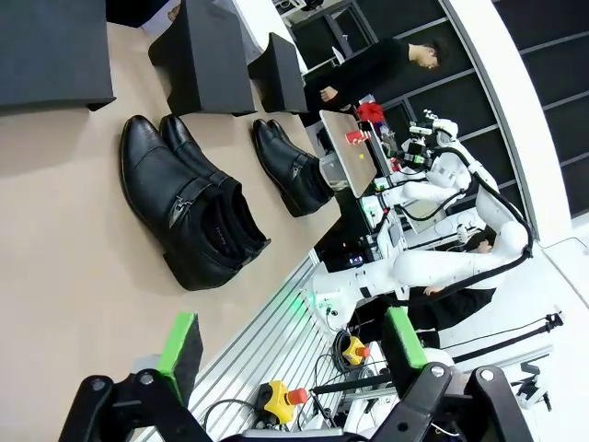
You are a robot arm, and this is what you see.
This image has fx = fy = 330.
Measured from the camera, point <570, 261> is 3.2 metres away.
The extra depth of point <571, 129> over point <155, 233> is 2.9 metres.
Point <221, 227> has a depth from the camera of 0.4 metres.
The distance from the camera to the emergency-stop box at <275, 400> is 0.7 metres.
